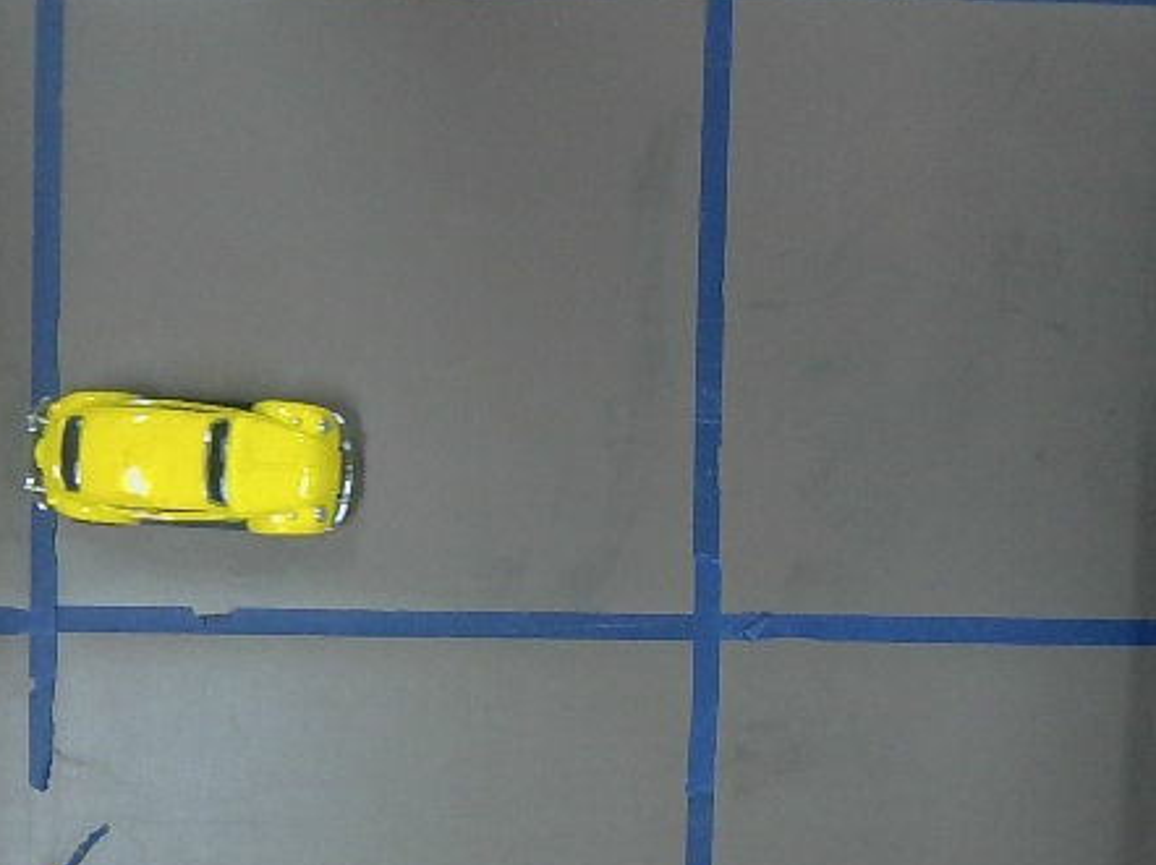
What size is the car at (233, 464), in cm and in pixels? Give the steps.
Actual span ≈ 11.4 cm
Endpoints: (33, 453), (357, 472)
Apparent span = √((357 - 33)² + (472 - 453)²) = 325 px
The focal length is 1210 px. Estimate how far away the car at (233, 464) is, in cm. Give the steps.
Depth = focal length · actual span / apparent span = 1210 · 11.4 / 325 = 42.4 cm
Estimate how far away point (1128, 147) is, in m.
0.45
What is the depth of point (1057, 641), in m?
0.46
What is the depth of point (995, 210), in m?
0.45
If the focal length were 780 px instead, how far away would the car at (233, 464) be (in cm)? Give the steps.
Depth = focal length · actual span / apparent span = 780 · 11.4 / 325 = 27.4 cm
